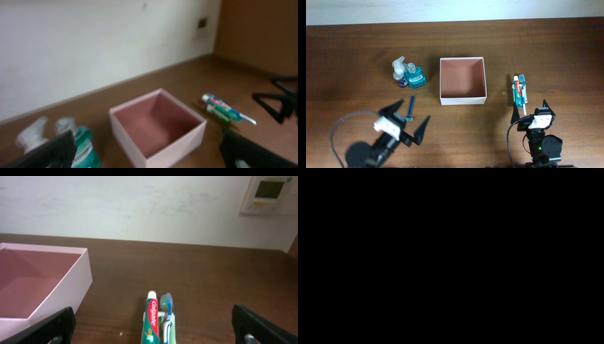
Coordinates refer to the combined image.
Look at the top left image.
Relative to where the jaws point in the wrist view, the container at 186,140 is 7.9 inches down.
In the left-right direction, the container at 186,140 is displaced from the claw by 3.5 inches to the right.
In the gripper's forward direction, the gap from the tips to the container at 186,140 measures 7.5 inches.
